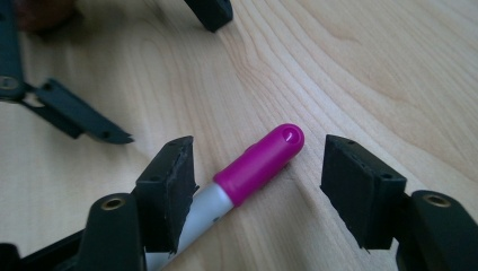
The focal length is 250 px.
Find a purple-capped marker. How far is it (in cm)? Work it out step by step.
Pixel: (267, 155)
Opposite edges: (212, 184), (231, 208)
Span in pixels = √((231 − 212)² + (208 − 184)²) = 31 px
Actual span ≈ 1.3 cm
Depth = focal length × actual span / span in pixels = 250 × 1.3 / 31 = 10.5 cm
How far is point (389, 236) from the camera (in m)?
0.07
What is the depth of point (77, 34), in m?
0.16
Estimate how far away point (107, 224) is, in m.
0.06
